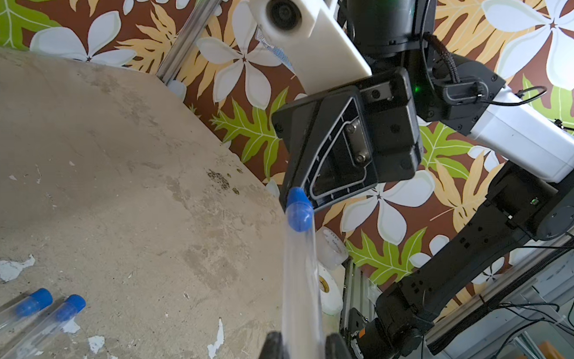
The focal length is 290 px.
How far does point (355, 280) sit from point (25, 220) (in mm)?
673

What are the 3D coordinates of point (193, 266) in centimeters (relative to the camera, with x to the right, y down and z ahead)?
(-13.2, 11.6, 42.0)

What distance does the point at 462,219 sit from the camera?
71.8 cm

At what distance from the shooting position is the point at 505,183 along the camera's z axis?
41.6 centimetres

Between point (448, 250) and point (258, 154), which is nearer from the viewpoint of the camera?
point (448, 250)

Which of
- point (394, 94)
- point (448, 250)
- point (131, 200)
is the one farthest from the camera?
point (448, 250)

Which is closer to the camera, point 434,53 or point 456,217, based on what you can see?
point 434,53

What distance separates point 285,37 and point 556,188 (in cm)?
40.2

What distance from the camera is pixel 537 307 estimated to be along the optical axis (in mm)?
673

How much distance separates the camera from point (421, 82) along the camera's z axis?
0.873ft

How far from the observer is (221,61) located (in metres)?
0.828

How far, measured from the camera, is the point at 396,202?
75.7cm

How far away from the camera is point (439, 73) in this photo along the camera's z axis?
0.260 m

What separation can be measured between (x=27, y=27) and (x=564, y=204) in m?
0.852

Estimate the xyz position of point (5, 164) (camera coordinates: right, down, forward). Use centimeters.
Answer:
(-31.0, -1.5, 34.1)

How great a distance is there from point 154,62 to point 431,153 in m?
0.764

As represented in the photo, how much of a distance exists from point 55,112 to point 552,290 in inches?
43.14

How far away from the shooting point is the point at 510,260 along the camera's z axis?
2.308 feet

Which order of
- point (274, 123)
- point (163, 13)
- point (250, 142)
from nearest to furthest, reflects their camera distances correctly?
point (274, 123)
point (163, 13)
point (250, 142)

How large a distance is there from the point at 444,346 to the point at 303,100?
81.3 centimetres

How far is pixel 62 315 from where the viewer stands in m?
0.265

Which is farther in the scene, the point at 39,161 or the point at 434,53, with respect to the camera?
the point at 39,161

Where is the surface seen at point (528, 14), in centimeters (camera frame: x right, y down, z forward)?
(52.4, -33.3, 60.6)
